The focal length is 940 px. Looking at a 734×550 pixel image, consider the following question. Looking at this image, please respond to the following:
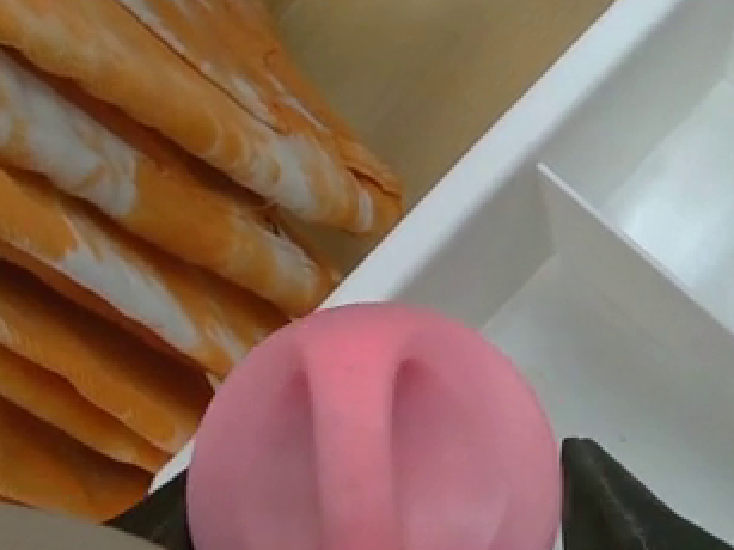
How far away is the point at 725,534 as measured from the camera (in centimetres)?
20.5

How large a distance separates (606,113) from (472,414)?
0.335ft

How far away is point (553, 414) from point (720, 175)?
2.83 inches

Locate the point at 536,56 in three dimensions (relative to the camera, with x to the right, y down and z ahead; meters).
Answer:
(0.084, -0.107, 0.463)

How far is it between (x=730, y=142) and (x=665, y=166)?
17 millimetres

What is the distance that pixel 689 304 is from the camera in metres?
0.17

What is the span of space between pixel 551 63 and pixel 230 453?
0.39m

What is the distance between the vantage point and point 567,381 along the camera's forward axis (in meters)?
0.22

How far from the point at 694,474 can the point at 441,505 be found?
0.416 ft

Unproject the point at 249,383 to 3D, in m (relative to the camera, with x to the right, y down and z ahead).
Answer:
(-0.013, 0.012, 0.107)

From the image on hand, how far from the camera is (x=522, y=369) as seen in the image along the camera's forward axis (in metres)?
0.23

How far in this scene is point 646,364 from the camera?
218mm

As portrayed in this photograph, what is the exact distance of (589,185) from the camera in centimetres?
21.2

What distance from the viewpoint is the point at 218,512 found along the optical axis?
4.00 inches

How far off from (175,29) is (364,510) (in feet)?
0.68

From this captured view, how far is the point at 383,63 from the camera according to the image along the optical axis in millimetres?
482

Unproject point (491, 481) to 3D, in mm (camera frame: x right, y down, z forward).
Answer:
(14, 24, 104)

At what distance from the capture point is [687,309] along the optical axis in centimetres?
17.7
